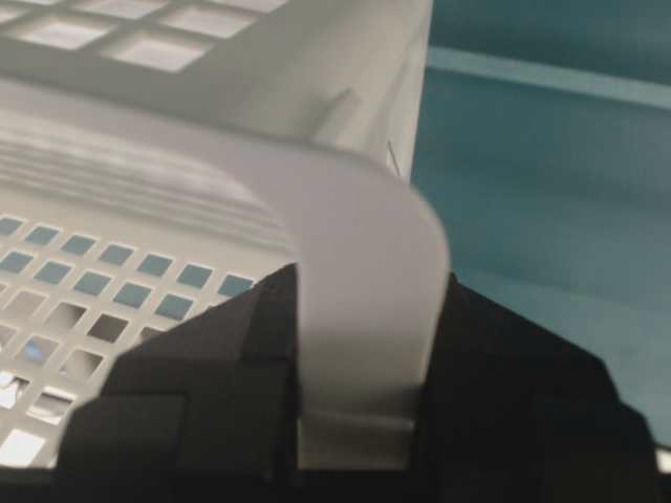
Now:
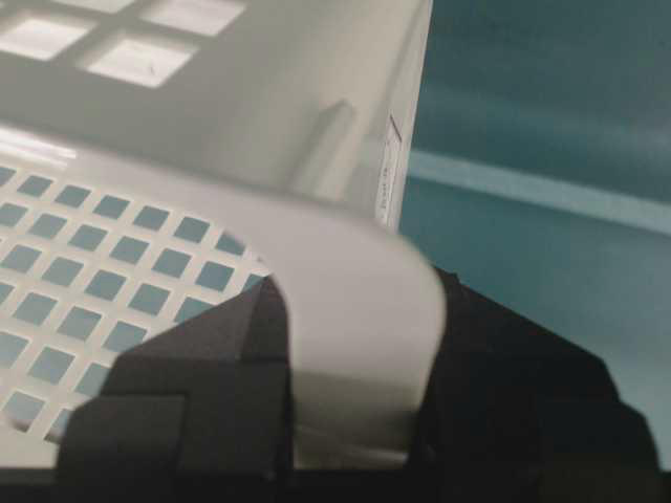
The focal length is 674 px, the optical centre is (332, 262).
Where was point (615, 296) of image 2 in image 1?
[649, 167]
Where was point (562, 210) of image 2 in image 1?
[608, 97]
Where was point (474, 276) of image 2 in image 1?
[538, 156]
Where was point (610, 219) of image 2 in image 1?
[645, 103]
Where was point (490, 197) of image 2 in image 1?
[552, 89]
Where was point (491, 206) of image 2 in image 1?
[553, 97]
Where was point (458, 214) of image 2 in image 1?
[527, 105]
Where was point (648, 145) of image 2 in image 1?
out of view
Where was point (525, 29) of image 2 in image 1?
out of view
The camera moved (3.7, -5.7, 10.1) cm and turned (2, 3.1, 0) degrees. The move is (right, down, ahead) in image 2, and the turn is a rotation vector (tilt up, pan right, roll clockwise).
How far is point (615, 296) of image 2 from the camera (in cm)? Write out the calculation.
In image 1: (649, 167)
Lens distortion: small
Corrected for the turn = (649, 167) rotated by (-2, -3.1, 0) degrees = (604, 193)
Shift in y = 193 − 296 = -103 px
Pixels from centre = 193 − 262 = -69 px
Depth = (focal length × move down − pixels from centre × move ahead) ÷ shift = (674 × (-5.7) − (-69) × 10.1) ÷ (-103) = (-3841.8 − (-696.9)) ÷ (-103) = -3144.9 ÷ (-103) = 30.5 cm
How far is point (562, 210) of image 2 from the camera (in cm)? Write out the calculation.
In image 1: (608, 97)
Lens distortion: small
Corrected for the turn = (608, 97) rotated by (-2, -3.1, 0) degrees = (564, 125)
Shift in y = 125 − 210 = -85 px
Pixels from centre = 125 − 262 = -137 px
Depth = (focal length × move down − pixels from centre × move ahead) ÷ shift = (674 × (-5.7) − (-137) × 10.1) ÷ (-85) = (-3841.8 − (-1383.7)) ÷ (-85) = -2458.1 ÷ (-85) = 28.9 cm
